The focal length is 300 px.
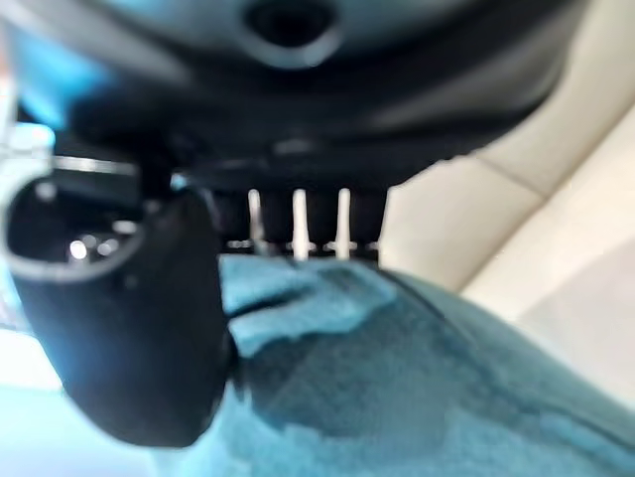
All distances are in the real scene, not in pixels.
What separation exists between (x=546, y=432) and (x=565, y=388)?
13 mm

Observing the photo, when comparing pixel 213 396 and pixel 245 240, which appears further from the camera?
pixel 245 240

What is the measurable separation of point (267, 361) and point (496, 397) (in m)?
0.062

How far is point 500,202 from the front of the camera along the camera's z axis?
16.09 inches

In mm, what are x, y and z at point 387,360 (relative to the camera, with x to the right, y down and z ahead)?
(21, 32, 87)

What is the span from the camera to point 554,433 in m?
0.070

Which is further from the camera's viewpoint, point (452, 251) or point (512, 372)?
point (452, 251)

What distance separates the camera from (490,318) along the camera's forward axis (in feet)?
0.306

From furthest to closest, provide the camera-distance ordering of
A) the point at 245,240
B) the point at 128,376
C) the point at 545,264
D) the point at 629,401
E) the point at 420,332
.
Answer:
1. the point at 545,264
2. the point at 629,401
3. the point at 245,240
4. the point at 420,332
5. the point at 128,376

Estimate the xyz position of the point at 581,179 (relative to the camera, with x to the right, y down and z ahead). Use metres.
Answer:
(0.328, -0.085, 0.369)

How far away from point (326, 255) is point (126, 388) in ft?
0.279

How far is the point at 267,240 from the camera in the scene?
0.429ft

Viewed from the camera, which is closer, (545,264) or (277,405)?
(277,405)

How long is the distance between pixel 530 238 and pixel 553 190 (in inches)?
2.61

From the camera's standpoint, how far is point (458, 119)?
0.061 m

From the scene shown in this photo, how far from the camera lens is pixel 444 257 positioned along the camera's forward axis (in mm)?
460

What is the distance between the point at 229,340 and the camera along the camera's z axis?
86 mm

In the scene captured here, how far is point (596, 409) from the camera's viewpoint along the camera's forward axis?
7.1 centimetres

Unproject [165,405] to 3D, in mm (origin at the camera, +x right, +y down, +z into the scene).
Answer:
(-34, 35, 67)

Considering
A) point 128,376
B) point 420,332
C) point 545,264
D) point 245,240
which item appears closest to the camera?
point 128,376

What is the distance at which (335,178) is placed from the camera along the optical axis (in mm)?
84

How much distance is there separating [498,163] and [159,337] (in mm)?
436

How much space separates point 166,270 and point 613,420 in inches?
4.10
